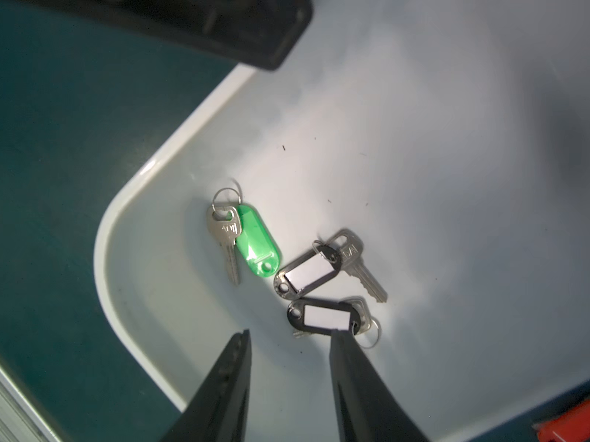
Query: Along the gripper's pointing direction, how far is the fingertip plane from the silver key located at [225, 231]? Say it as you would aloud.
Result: Eight centimetres.
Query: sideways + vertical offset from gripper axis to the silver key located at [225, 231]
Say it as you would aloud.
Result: Four centimetres to the left, one centimetre up.
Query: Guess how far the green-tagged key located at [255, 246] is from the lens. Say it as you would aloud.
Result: Sixteen centimetres.
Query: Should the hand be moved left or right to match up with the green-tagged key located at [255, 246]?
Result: Left.
